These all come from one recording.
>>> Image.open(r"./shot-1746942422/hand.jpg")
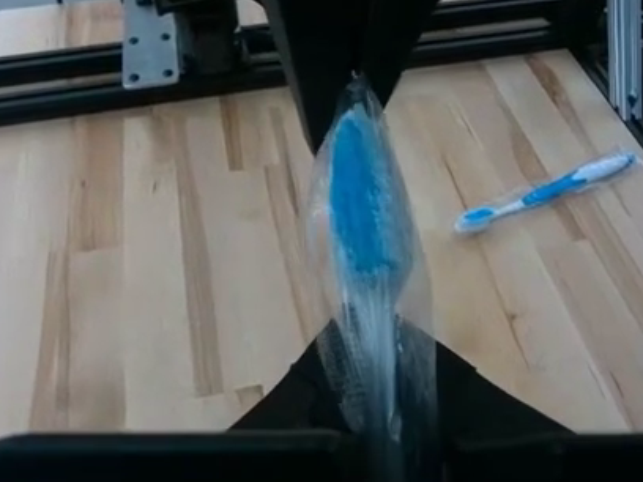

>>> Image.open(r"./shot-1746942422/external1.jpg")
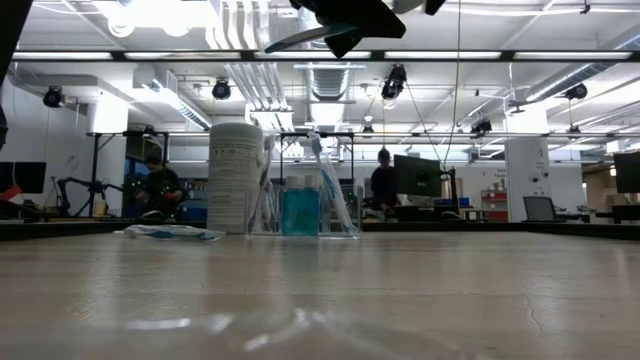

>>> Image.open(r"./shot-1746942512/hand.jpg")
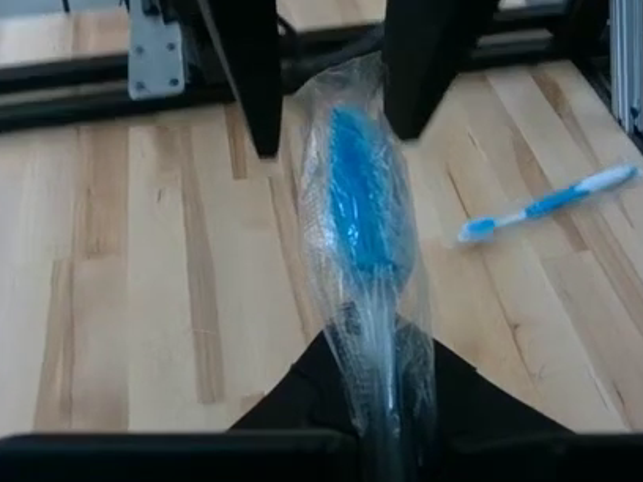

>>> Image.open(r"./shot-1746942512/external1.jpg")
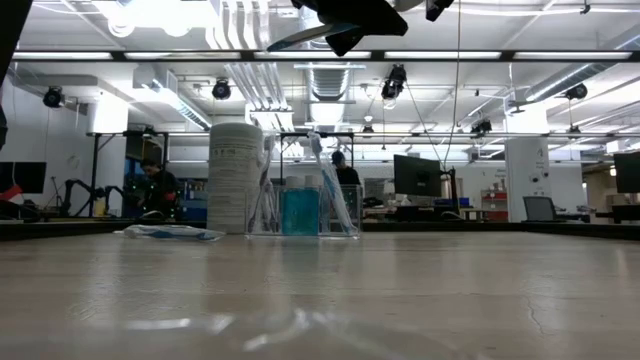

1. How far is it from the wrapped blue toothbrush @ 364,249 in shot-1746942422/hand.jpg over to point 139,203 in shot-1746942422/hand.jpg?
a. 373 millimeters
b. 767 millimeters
a. 373 millimeters
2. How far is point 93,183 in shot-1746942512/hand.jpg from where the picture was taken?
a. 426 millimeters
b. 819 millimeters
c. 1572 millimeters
a. 426 millimeters
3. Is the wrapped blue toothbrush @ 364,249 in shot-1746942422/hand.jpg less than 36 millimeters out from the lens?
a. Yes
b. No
b. No
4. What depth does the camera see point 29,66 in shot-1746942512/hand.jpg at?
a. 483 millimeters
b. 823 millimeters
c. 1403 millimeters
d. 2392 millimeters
a. 483 millimeters
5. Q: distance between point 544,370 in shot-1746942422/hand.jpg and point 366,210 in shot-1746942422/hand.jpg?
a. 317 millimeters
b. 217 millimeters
a. 317 millimeters
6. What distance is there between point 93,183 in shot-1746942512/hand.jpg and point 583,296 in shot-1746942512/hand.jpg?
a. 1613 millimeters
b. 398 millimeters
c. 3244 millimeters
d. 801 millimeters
b. 398 millimeters
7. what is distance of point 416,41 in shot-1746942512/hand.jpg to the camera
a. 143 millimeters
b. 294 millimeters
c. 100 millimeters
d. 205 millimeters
c. 100 millimeters
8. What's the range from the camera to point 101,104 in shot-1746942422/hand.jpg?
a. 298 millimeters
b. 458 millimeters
b. 458 millimeters
